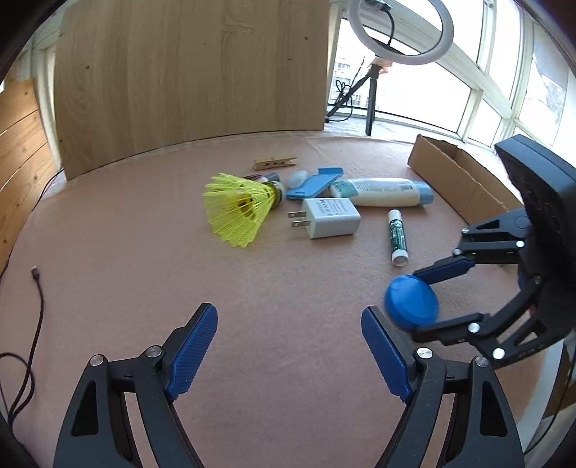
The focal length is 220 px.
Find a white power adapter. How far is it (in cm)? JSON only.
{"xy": [327, 216], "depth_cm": 18.5}
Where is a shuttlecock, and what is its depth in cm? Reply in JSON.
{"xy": [229, 205], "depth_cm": 18.6}
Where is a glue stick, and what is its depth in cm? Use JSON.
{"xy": [395, 218], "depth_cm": 21.0}
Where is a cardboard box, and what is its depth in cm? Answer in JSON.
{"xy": [472, 190], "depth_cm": 22.7}
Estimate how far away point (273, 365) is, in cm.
12.3
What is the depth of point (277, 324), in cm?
14.2
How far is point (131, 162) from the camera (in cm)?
28.5
